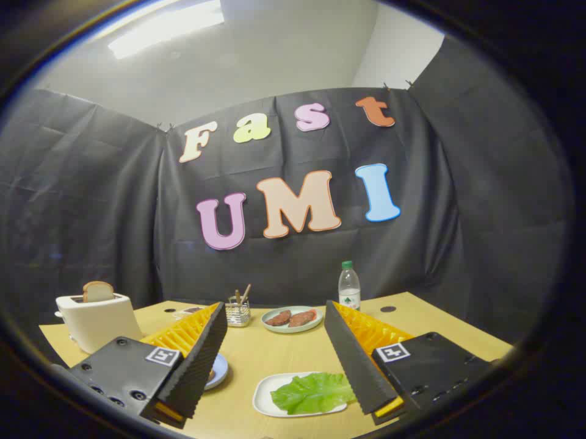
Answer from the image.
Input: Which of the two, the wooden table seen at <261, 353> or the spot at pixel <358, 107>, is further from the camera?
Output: The spot at pixel <358, 107>
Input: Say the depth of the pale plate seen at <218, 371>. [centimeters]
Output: About 26.7 centimeters
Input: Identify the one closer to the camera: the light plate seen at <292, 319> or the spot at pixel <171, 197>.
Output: The light plate seen at <292, 319>
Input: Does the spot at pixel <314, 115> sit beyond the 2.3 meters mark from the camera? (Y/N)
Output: N
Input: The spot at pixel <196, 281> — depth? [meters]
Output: About 0.989 meters
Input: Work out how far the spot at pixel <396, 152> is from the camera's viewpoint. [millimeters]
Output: About 906 millimeters
